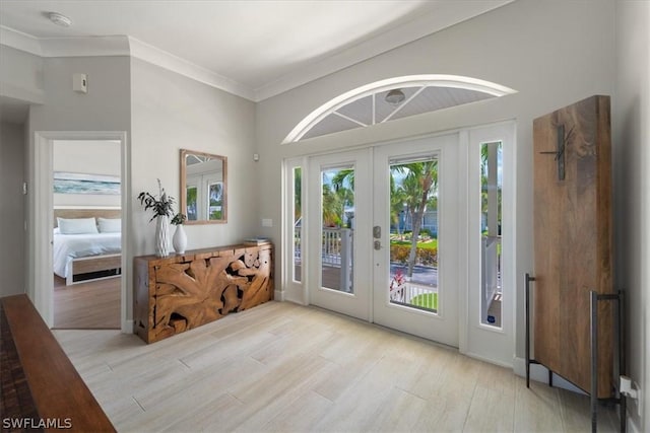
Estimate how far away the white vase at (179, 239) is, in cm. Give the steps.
Opposite edges: (179, 224), (179, 254)
Actual span ≈ 31.9 cm
Apparent span = 254 - 224 = 30 px
Focal length ≈ 280 px
Distance = focal length · actual span / apparent span = 280 · 31.9 / 30 = 297.7 cm
